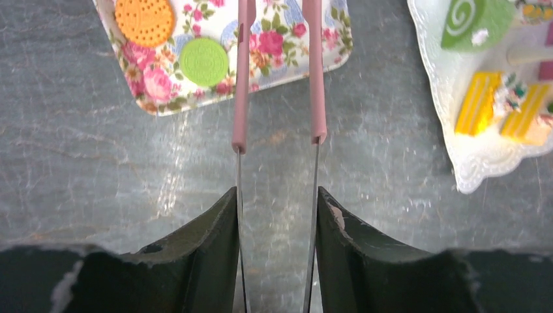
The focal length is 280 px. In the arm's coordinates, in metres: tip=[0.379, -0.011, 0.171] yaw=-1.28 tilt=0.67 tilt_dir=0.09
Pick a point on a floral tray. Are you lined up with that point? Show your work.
Floral tray: at (167, 94)
Where the gripper would land if lowered straight down: (255, 142)
Gap right in the image ≈ -0.083 m
Gap up in the image ≈ 0.050 m
Image right, in the arm's axes = (cos(yaw), sin(yaw)) = (cos(-1.28), sin(-1.28)) = (0.287, -0.958)
Image up, in the arm's axes = (-sin(yaw), cos(yaw)) = (0.958, 0.287)
Move = gap right × image right + gap up × image up = -0.083 × (0.287, -0.958) + 0.050 × (0.958, 0.287) = (0.024, 0.094) m
Goal = tip + move = (0.379, -0.011) + (0.024, 0.094) = (0.403, 0.083) m
Distance to move = √(0.024² + 0.094²) = 0.097 m
Lined up (within 0.02 m)? 0.097 ≥ 0.02, so no
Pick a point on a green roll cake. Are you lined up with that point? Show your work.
Green roll cake: at (478, 19)
Where the gripper would land if lowered straight down: (255, 142)
Gap right in the image ≈ 0.204 m
Gap up in the image ≈ 0.116 m
Image right, in the arm's axes = (cos(yaw), sin(yaw)) = (cos(-1.28), sin(-1.28)) = (0.287, -0.958)
Image up, in the arm's axes = (-sin(yaw), cos(yaw)) = (0.958, 0.287)
Move = gap right × image right + gap up × image up = 0.204 × (0.287, -0.958) + 0.116 × (0.958, 0.287) = (0.170, -0.162) m
Goal = tip + move = (0.379, -0.011) + (0.170, -0.162) = (0.549, -0.173) m
Distance to move = √(0.170² + (-0.162)²) = 0.235 m
Lined up (within 0.02 m)? 0.235 ≥ 0.02, so no
